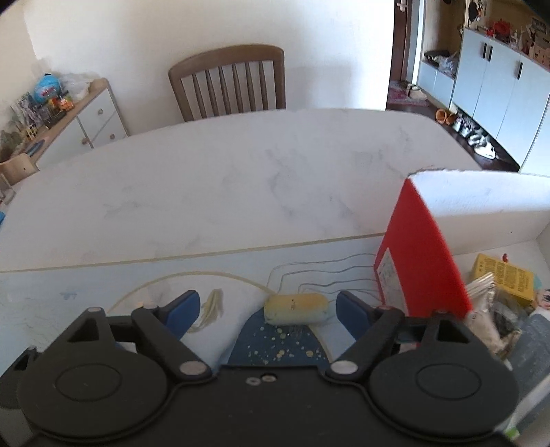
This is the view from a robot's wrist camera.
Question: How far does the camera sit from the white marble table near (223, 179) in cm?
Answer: Approximately 32.2 cm.

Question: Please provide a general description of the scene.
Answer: The photo shows an indoor room with a large pale marble-patterned table, on which a small beige object rests near the black gripper. An open box with a red side, holding assorted items, stands on the right. A wooden chair is against the wall at the far side, with a white drawer cabinet to the left and pale cabinets to the right.

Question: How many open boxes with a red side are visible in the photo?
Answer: There is one open box with a red side.

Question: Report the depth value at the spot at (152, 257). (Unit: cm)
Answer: Approximately 25.8 cm.

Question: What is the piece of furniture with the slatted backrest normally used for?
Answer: Sitting on

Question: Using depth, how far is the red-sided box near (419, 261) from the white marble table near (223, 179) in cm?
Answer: Approximately 25.5 cm.

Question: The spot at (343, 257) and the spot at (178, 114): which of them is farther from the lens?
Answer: The spot at (178, 114).

